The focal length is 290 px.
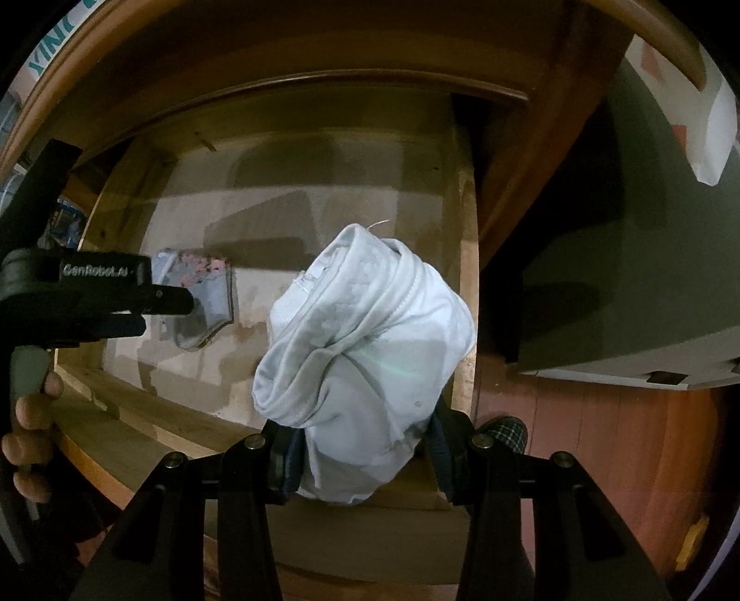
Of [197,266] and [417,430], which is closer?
[417,430]

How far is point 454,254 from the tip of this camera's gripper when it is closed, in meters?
0.092

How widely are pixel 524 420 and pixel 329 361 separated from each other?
1.551ft

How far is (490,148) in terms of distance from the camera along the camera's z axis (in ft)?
0.446

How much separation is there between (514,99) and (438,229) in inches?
5.30

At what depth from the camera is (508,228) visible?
0.575ft

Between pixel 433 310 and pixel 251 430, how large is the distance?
0.165 m

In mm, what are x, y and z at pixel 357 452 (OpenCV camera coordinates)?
(-4, 48, 90)

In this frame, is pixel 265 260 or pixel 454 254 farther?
pixel 265 260

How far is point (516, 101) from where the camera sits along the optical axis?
0.279ft

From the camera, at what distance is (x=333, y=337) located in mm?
92

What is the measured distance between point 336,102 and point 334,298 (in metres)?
0.212

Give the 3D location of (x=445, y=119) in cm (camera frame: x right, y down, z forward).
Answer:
(6.7, -16.9, 19.9)

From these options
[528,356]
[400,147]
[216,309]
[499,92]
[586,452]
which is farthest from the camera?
[586,452]

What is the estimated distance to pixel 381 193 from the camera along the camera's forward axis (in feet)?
0.748

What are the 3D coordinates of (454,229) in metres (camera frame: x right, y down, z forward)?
(0.052, -0.051, 0.164)

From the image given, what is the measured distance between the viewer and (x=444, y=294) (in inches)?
3.94

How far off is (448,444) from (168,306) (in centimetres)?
18.7

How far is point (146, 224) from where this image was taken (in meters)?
0.244

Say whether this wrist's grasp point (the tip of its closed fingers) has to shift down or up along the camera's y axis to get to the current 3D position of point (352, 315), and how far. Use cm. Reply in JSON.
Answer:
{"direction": "up", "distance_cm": 3.6}

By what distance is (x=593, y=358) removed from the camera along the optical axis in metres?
0.187

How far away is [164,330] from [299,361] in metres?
0.209

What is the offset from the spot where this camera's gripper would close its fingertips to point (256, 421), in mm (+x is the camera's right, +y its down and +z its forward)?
(-86, 45, 65)

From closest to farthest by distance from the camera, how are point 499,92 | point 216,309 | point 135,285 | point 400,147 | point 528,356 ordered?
point 499,92 → point 135,285 → point 216,309 → point 400,147 → point 528,356

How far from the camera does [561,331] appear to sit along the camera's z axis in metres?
0.249

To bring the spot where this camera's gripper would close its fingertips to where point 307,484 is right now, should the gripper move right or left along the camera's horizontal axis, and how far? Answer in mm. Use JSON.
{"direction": "left", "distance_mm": 24}

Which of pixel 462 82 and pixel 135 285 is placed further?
pixel 135 285
